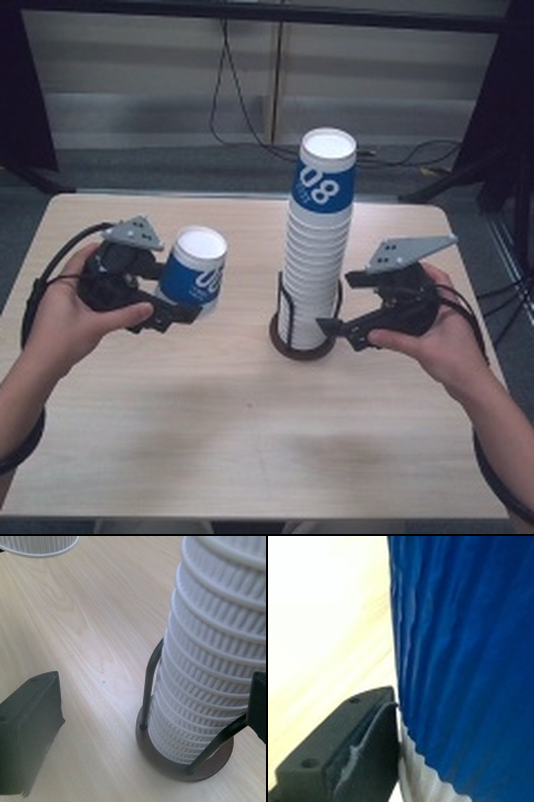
Input: Checking: how far is pixel x=476, y=801 from my camera right now?
Output: 6.8 centimetres
Input: Guess how far pixel x=452, y=670 is from the lens.
Output: 6.2 centimetres
Input: Which is closer to where the photo was taken from, pixel x=533, y=748 or pixel x=353, y=572?
Output: Pixel x=533, y=748
